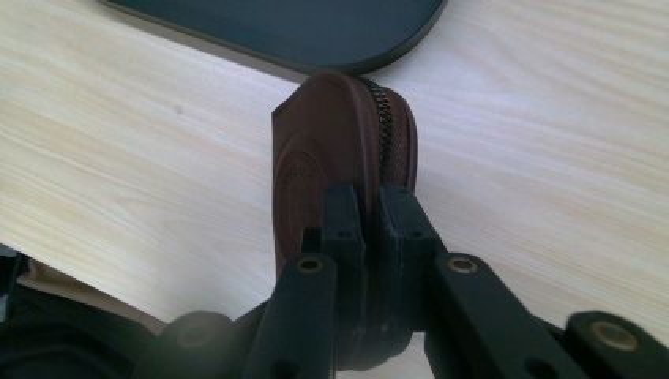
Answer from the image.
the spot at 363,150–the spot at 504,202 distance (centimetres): 15.8
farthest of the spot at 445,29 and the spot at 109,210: spot at 109,210
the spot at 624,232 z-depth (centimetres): 20.8
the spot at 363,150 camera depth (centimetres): 9.4
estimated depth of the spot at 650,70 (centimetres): 19.9
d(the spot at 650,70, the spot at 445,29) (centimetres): 12.0
